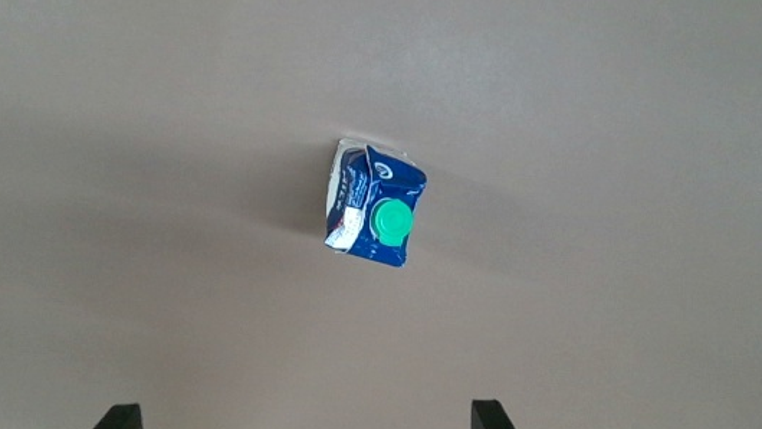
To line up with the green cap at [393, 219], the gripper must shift right.
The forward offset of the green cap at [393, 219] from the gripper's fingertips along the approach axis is 27 centimeters.
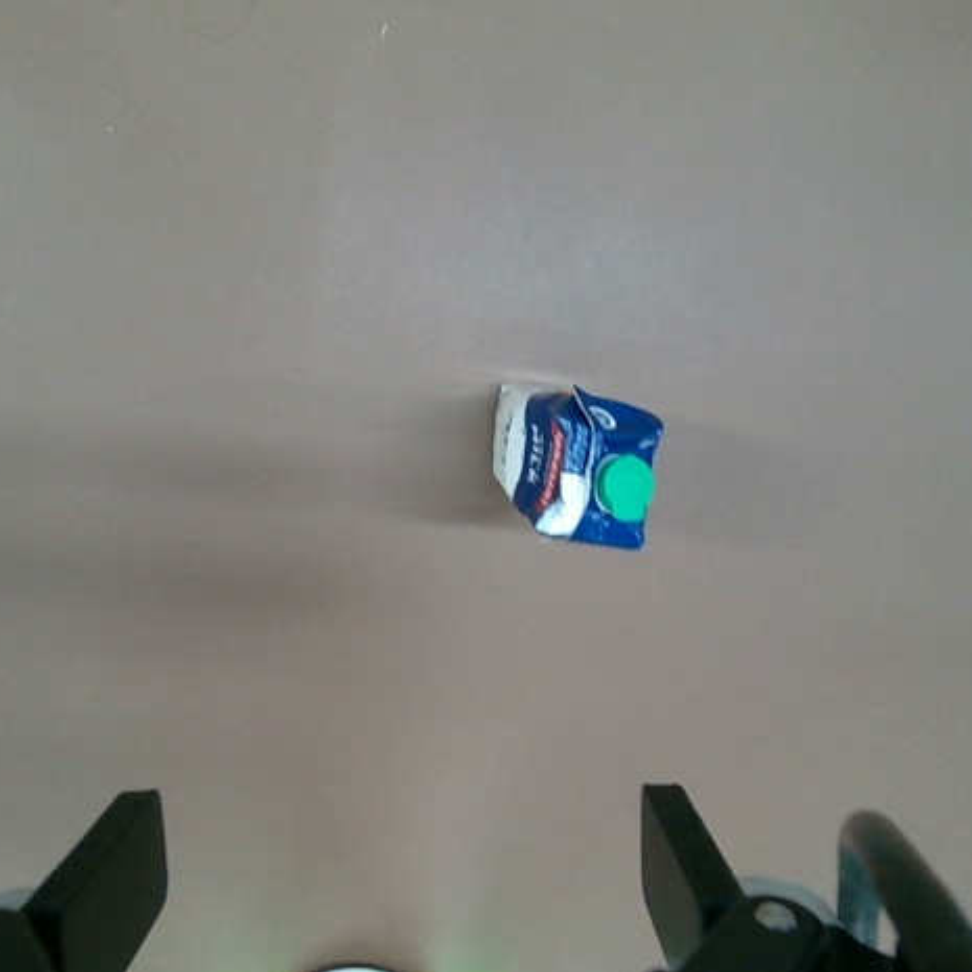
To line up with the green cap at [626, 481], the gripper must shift right.
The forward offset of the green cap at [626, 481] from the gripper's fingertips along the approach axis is 28 centimeters.
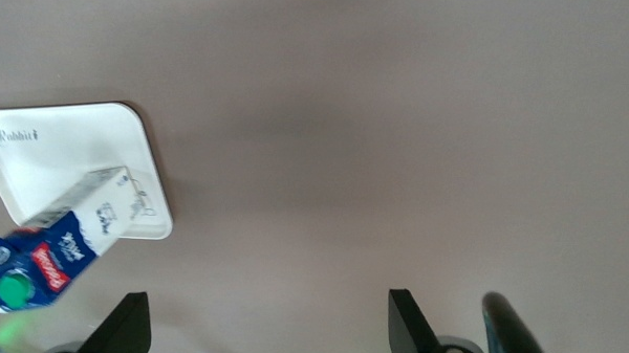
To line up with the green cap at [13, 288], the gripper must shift left.
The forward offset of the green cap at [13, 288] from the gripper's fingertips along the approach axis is 25 centimeters.
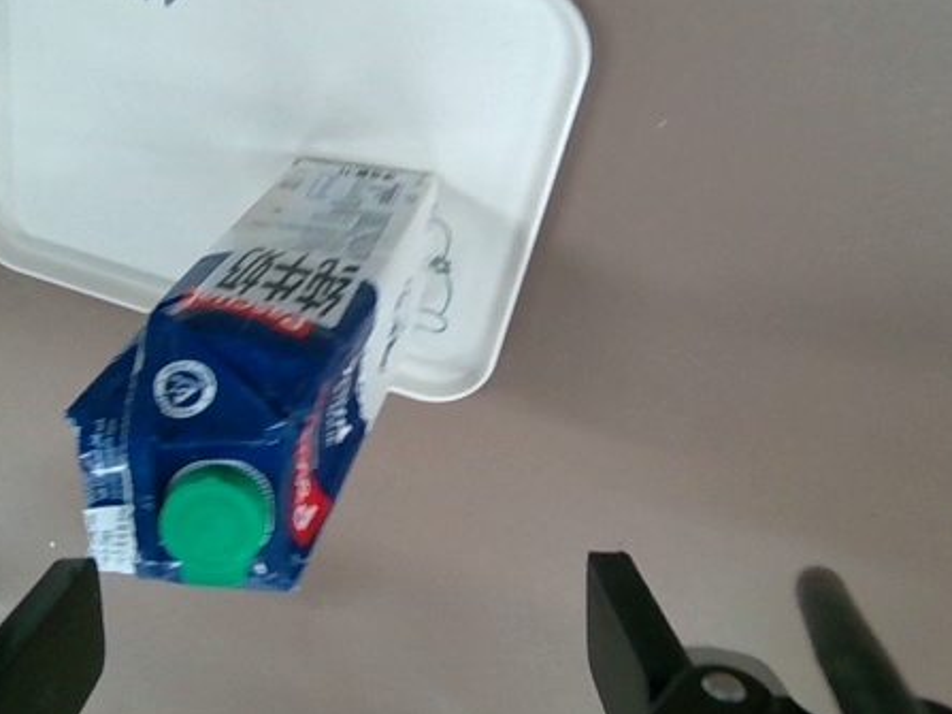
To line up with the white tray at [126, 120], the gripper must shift left.
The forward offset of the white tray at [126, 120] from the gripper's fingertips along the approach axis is 26 centimeters.
